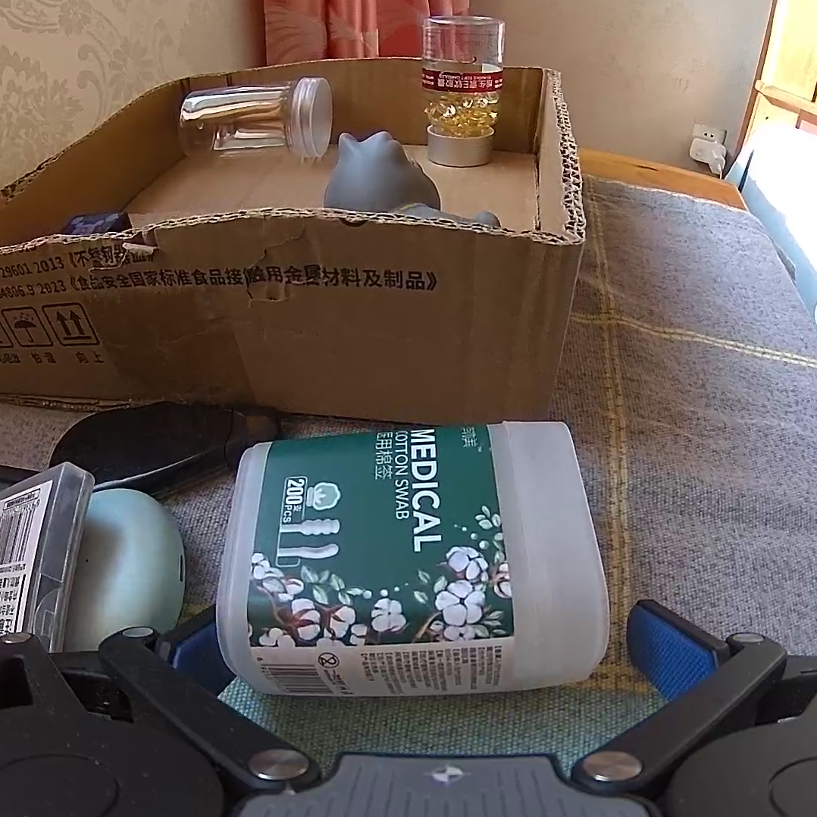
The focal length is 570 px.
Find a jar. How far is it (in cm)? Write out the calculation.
Position in the image: (391, 561)
Edges: (221, 572), (598, 552)
Size in the image = √((598 - 221)² + (572 - 552)²) = 378 px
True size ≈ 8.1 cm
Depth = focal length · true size / size in the image = 570 · 8.1 / 378 = 12.2 cm
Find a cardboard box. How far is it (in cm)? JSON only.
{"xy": [236, 291], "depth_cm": 14.5}
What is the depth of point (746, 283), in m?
0.26
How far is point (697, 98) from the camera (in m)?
1.04
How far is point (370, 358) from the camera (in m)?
0.16
